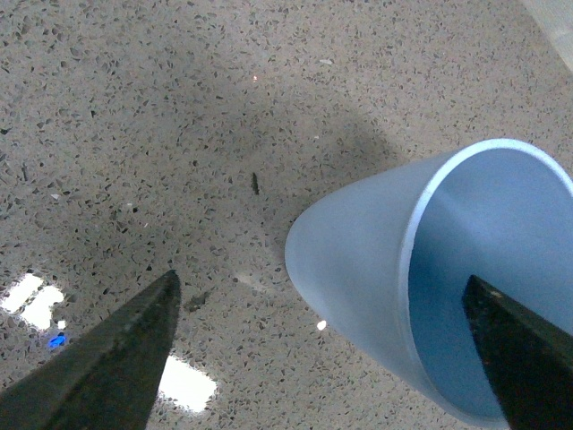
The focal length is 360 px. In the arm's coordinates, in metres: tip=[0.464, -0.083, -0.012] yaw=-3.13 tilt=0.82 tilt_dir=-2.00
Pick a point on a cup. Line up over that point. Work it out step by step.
Cup: at (385, 269)
Where the gripper would land: (321, 284)
Gap right in the picture: about 0.005 m
Gap up in the picture: about 0.004 m
Picture right, in the arm's axes = (cos(yaw), sin(yaw)) = (cos(-3.13), sin(-3.13)) = (-1.000, -0.012)
Picture up, in the arm's axes = (-sin(yaw), cos(yaw)) = (0.012, -1.000)
Move = gap right * picture right + gap up * picture up = 0.005 * (-1.000, -0.012) + 0.004 * (0.012, -1.000) = (-0.005, -0.004) m
New position = tip + move = (0.464, -0.083) + (-0.005, -0.004) = (0.459, -0.087) m
Distance to move = sqrt((-0.005)^2 + (-0.004)^2) = 0.006 m
Already lined up (within 0.02 m)? 0.006 < 0.02, so yes
